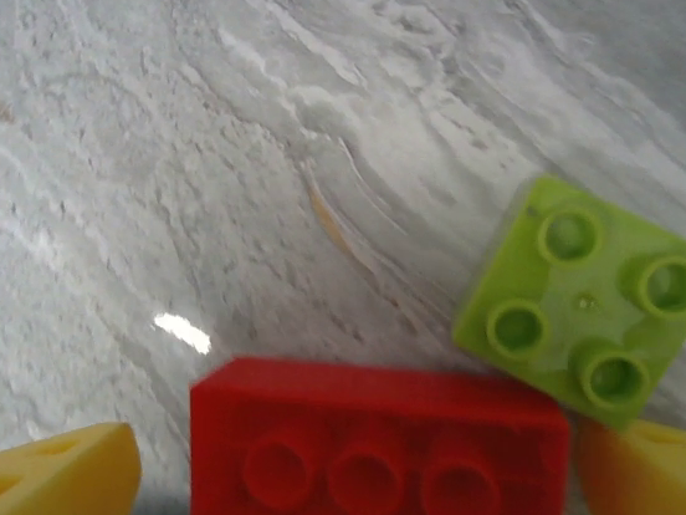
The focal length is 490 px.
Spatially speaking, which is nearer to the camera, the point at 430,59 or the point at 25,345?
the point at 430,59

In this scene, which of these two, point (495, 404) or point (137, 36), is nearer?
point (495, 404)

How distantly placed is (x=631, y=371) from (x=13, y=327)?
137mm

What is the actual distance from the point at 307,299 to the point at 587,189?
6.1 cm

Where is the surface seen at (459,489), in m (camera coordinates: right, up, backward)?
(0.020, -0.040, -0.082)

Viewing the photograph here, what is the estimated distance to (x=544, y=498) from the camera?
0.079 meters

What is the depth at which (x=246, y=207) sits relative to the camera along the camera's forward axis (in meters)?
0.107

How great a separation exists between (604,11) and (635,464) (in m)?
0.080

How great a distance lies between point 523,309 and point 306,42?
6.9cm

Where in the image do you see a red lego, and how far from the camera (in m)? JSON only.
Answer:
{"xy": [380, 468], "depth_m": 0.086}

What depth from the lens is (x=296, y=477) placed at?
0.289 ft

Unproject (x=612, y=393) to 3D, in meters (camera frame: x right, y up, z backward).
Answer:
(0.044, -0.022, -0.078)

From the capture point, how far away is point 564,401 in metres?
0.081

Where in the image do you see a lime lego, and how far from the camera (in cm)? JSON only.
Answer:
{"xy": [592, 301], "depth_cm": 7.6}

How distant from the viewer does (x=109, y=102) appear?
0.112 metres

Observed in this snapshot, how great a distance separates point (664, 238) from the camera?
74 millimetres

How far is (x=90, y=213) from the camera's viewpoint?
0.378 feet

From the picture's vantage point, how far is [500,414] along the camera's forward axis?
0.077 m
